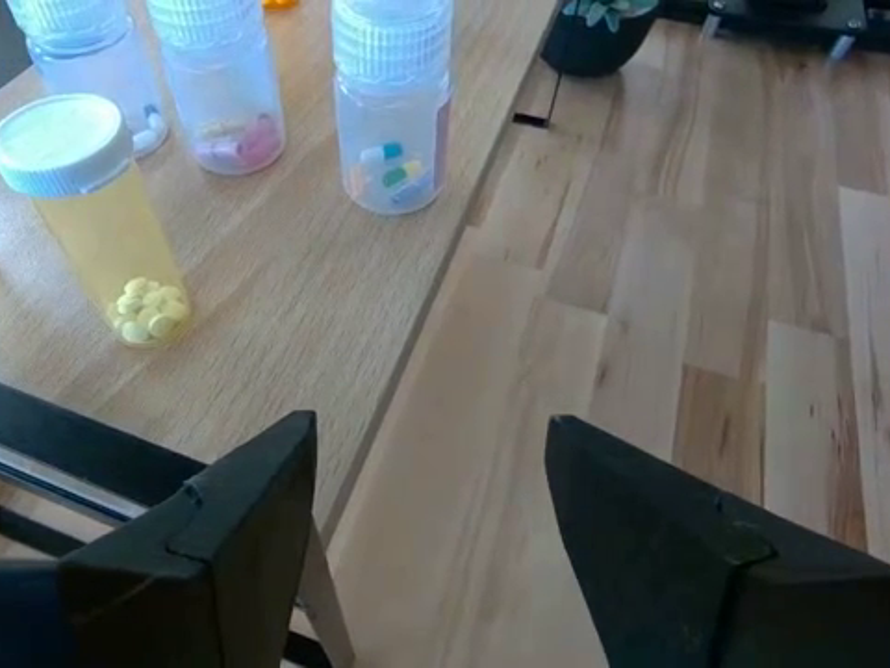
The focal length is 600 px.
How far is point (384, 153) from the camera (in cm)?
17.8
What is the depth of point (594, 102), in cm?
48.2
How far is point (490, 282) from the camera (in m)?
0.37
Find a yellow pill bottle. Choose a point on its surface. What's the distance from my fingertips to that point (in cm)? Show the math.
Where the fingertips would meet: at (443, 444), depth ~ 11.0 cm
Yellow pill bottle: at (60, 141), depth ~ 11.8 cm
Forward = object depth - fingertip depth = 11.8 - 11.0 = 0.8 cm
Right of the fingertips ~ -7.5 cm
Down from the fingertips ~ -5.8 cm
Straight-line distance = sqrt(forward**2 + right**2 + down**2) = sqrt(0.8**2 + (-7.5)**2 + (-5.8)**2) = 9.5 cm
